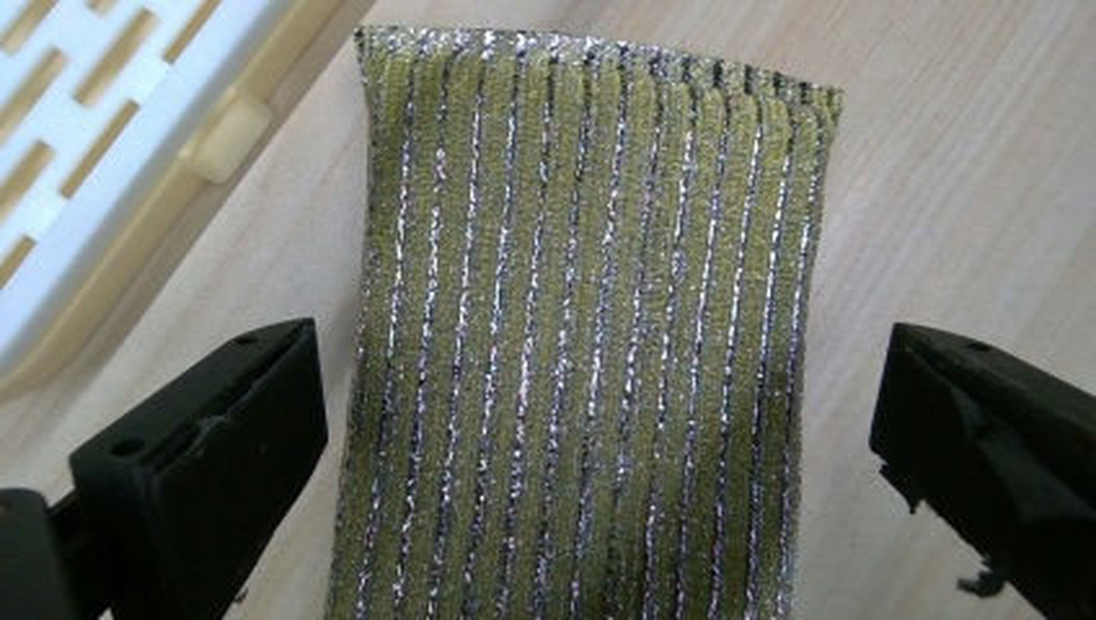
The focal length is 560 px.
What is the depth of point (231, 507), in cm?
6.6
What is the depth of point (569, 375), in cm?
9.5
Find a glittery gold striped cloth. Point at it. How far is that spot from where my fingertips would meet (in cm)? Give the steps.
Where the fingertips would meet: at (596, 347), depth ~ 11.4 cm
Glittery gold striped cloth: at (572, 466), depth ~ 9.5 cm
Forward = object depth - fingertip depth = 9.5 - 11.4 = -1.9 cm
Right of the fingertips ~ -0.5 cm
Down from the fingertips ~ 1.9 cm
Straight-line distance = sqrt(forward**2 + right**2 + down**2) = sqrt((-1.9)**2 + (-0.5)**2 + 1.9**2) = 2.7 cm
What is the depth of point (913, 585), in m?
0.117
